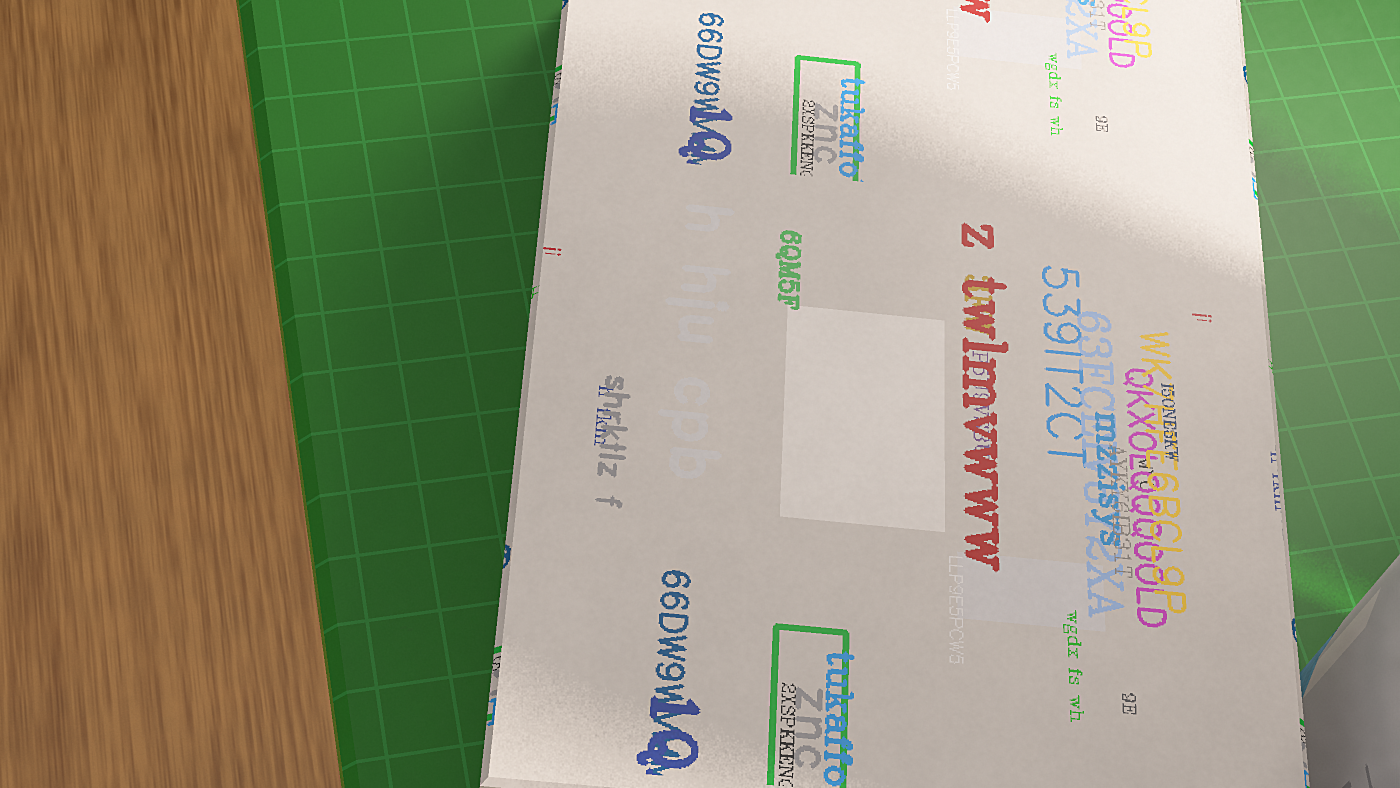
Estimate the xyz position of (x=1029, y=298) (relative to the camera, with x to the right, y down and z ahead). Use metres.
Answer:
(0.040, -0.012, 0.277)

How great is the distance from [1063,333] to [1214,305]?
2.0 centimetres

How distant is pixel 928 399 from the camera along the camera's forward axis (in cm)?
26.8

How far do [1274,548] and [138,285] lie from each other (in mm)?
1229

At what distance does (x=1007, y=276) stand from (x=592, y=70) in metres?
0.058

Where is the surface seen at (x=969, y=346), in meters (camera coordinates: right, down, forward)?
(0.032, -0.006, 0.272)

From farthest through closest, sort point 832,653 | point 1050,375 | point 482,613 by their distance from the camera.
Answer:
point 482,613 > point 1050,375 > point 832,653

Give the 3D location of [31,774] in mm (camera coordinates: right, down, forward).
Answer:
(-369, 210, 1253)

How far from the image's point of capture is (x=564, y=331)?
267 millimetres

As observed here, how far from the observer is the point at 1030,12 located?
29.9 centimetres

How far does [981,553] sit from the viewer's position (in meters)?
0.258

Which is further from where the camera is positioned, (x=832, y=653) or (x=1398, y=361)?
(x=1398, y=361)

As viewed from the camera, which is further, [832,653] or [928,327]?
[928,327]

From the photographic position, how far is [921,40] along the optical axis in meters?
0.295

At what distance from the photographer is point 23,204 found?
4.712 feet

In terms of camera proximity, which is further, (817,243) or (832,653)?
(817,243)

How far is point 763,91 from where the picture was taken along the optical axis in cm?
28.8

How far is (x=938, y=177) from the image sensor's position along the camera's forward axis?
284 mm

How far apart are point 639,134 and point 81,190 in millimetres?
1230

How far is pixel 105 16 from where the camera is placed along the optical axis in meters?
1.516

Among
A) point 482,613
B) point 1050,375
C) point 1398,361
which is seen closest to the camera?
point 1050,375

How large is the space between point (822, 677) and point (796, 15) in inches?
3.64

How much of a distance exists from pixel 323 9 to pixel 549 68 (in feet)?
0.126
